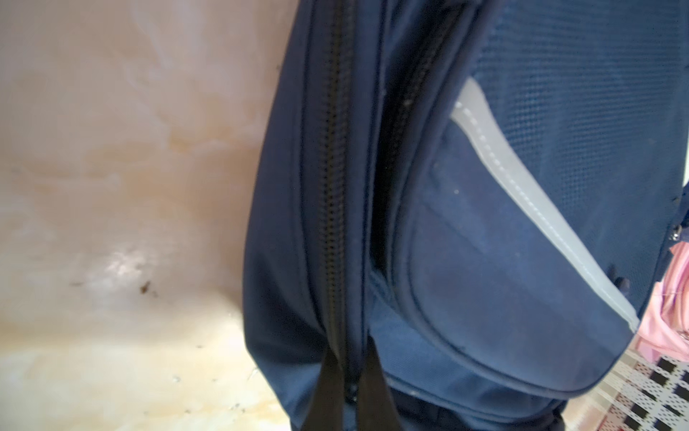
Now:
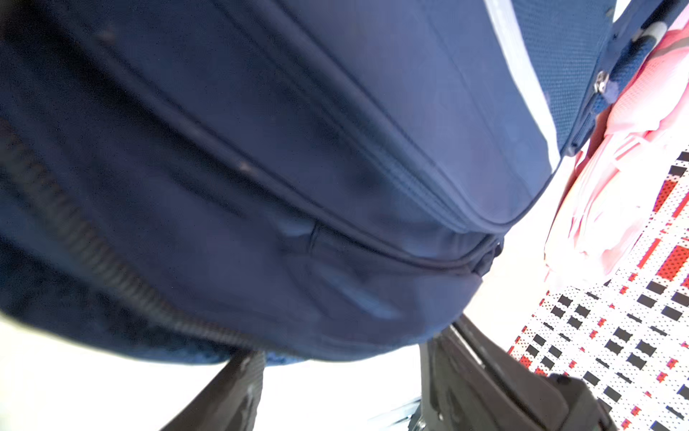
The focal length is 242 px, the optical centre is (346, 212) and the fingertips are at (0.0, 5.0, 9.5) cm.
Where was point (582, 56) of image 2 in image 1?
[652, 230]
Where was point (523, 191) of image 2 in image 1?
[606, 355]
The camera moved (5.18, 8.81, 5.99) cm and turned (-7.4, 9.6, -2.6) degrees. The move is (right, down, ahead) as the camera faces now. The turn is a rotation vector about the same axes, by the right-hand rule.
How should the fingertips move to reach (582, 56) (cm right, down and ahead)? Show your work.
Same point in image 1: (652, 230)
Lens distortion: small
With the camera's turn undone = (652, 230) rotated by (7.4, -9.6, 2.6) degrees = (563, 209)
Shift in y = 209 − 56 = 153 px
Pixels from centre = 209 − 212 = -3 px
Depth = (focal length × move down − pixels from centre × move ahead) / shift = (242 × 8.81 − (-3) × 5.99) / 153 = (2132.02 − (-17.97)) / 153 = 2149.99 / 153 = 14.1 cm
Right of the camera ≈ 13.8 cm
Down from the camera ≈ -8.6 cm
Offset = (right, down, depth) − fingertips = (13.8, -8.6, 14.1) − (0.0, 5.0, 9.5) = (13.8, -13.6, 4.6) cm
Would the fingertips close on that exact spot? no
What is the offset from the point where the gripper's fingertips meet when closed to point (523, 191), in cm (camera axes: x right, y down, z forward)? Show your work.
Same point in image 1: (606, 355)
Lens distortion: small, but non-square pixels can throw off triangulation
Depth ≈ 14.0 cm
Right of the camera = (x − centre x) × depth / focal length = (523 − 346) × 14.0 / 242 = 10.2 cm
Down from the camera = (y − centre y) × depth / focal length = (191 − 212) × 14.0 / 242 = -1.2 cm
Offset = (right, down, depth) − fingertips = (10.2, -1.2, 14.0) − (0.0, 5.0, 9.5) = (10.2, -6.2, 4.5) cm
Would the fingertips close on that exact spot? no
